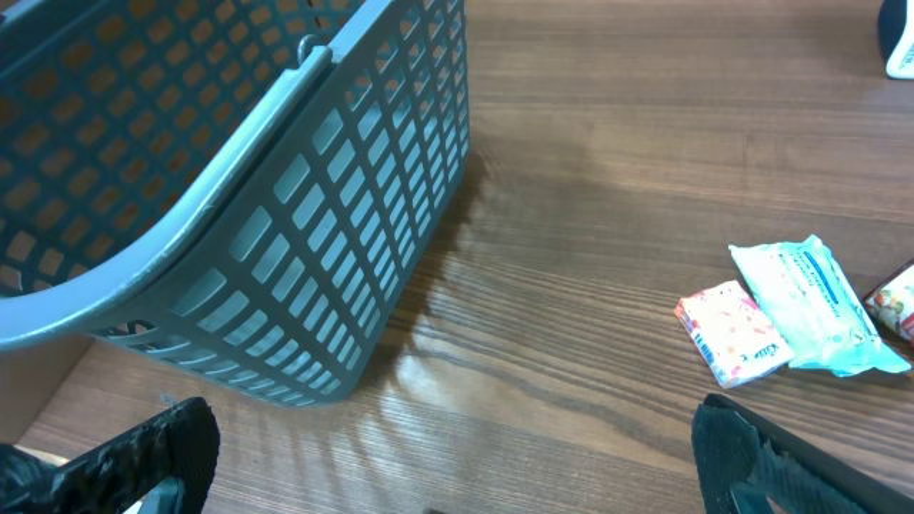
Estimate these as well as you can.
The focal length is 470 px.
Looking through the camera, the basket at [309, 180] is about 24.7cm away.
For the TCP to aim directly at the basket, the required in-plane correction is 8.0cm to the left and 0.1cm up.
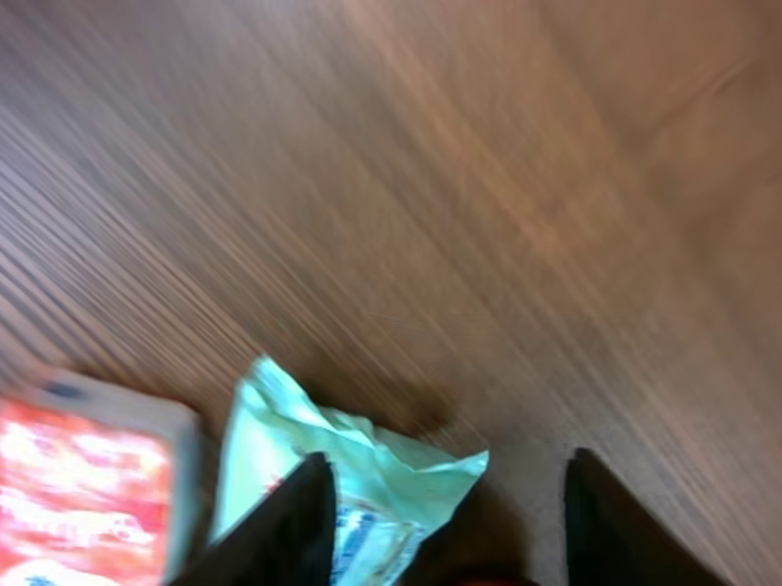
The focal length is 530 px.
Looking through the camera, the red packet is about 15.5cm away.
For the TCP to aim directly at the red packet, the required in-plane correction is 10.8cm to the left and 5.2cm down.
